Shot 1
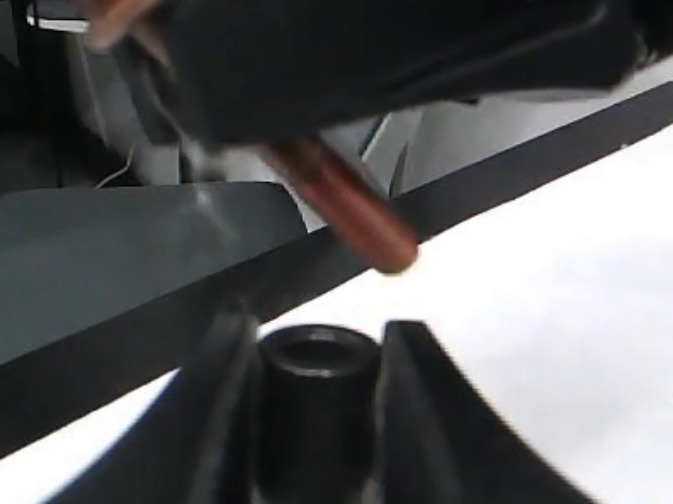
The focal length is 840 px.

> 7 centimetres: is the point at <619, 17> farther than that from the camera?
yes
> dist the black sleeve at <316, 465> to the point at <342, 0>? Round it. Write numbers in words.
six centimetres
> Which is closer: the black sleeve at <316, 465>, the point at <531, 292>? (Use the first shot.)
the black sleeve at <316, 465>
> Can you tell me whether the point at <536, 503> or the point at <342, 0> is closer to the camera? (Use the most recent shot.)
the point at <536, 503>
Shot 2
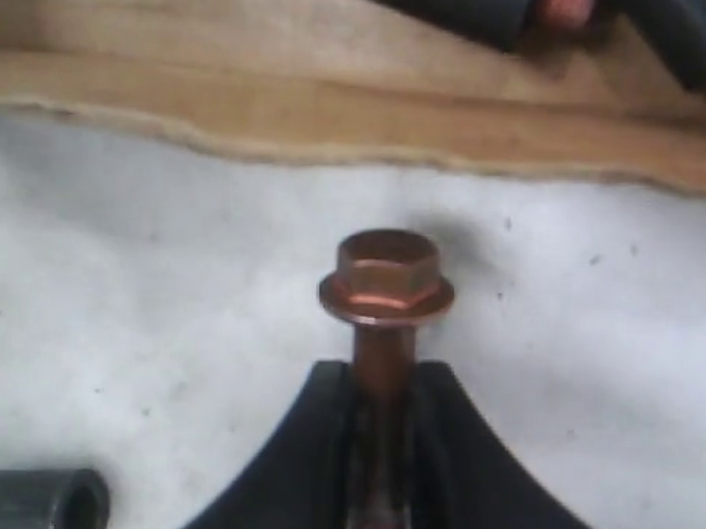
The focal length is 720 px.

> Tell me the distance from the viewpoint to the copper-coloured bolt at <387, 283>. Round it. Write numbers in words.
ten centimetres
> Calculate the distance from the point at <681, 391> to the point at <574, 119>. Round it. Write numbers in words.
five centimetres
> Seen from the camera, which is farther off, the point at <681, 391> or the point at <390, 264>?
the point at <681, 391>
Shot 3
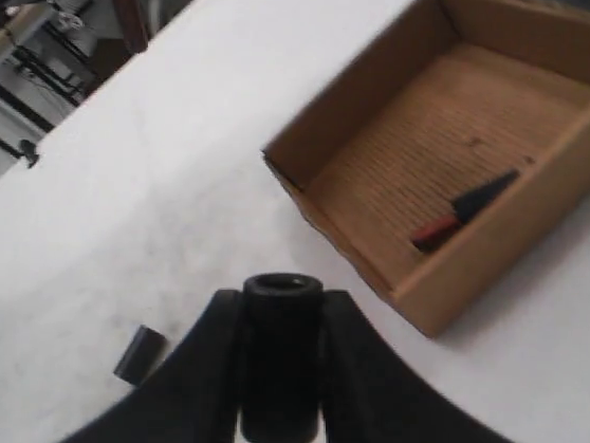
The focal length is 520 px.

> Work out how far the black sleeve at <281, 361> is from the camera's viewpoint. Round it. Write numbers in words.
eleven centimetres
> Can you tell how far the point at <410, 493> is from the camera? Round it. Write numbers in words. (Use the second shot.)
eleven centimetres
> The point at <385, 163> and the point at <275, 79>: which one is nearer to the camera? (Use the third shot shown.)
the point at <385, 163>
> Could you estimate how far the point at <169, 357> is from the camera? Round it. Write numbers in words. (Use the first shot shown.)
forty-four centimetres
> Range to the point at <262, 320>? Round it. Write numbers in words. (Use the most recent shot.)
eleven centimetres
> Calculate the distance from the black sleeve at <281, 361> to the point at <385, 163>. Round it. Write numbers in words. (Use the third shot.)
twenty-three centimetres
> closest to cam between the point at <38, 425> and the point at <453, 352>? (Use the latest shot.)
the point at <453, 352>
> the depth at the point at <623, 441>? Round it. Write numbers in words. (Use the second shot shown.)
thirteen centimetres
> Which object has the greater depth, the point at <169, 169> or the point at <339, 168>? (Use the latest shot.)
the point at <169, 169>
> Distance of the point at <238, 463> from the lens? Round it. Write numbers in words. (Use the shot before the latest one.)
fifteen centimetres
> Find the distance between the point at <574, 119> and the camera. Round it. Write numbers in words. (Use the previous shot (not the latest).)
eleven centimetres
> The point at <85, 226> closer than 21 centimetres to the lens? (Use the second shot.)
yes
